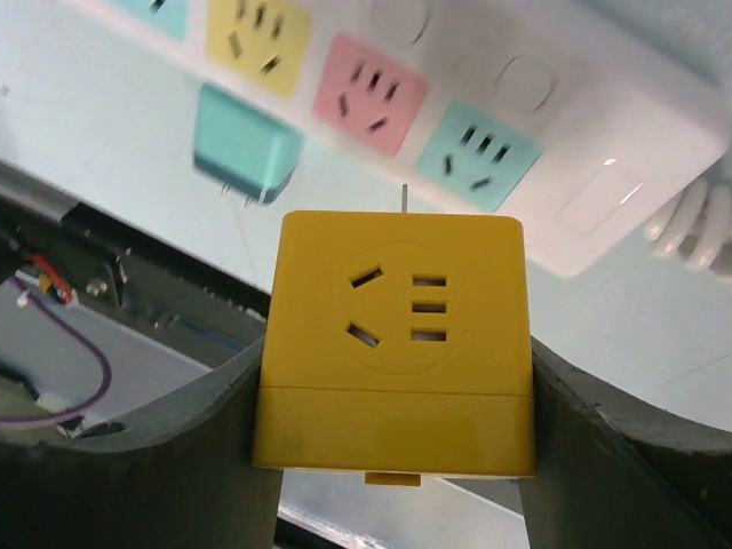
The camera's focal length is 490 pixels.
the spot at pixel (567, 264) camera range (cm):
18
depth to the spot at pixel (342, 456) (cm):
10
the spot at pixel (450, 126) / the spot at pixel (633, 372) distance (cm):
19
